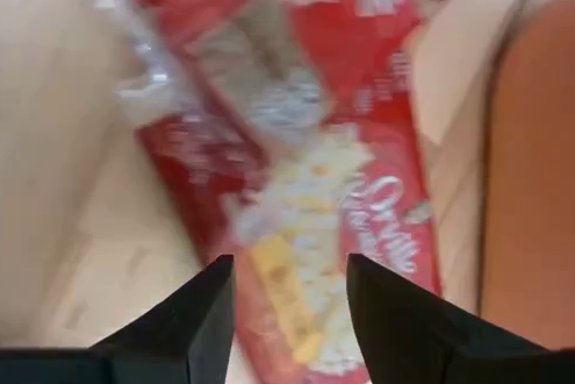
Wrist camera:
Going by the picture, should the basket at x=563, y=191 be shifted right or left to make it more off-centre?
right
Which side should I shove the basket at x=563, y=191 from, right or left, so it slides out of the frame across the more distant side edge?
right
